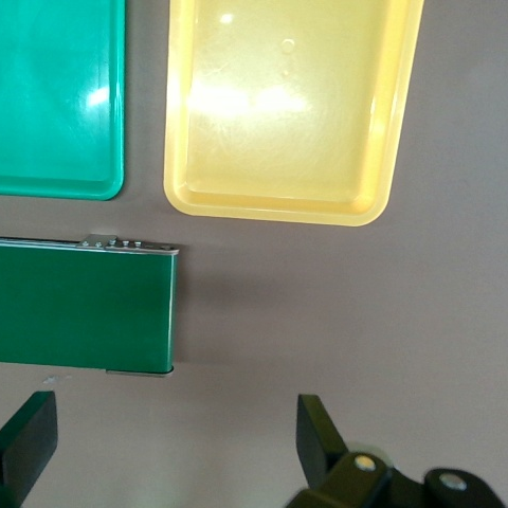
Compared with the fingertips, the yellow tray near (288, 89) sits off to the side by 10.7 centimeters to the right.
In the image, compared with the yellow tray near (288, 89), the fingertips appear lower.
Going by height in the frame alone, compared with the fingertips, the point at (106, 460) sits lower.
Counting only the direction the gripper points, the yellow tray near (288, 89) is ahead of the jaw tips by 33.6 centimeters.
